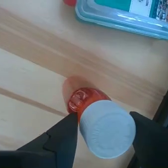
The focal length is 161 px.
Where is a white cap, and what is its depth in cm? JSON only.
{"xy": [97, 116], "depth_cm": 8.6}
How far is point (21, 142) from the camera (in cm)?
18.9
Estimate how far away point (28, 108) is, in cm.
18.1
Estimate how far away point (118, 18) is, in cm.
13.5
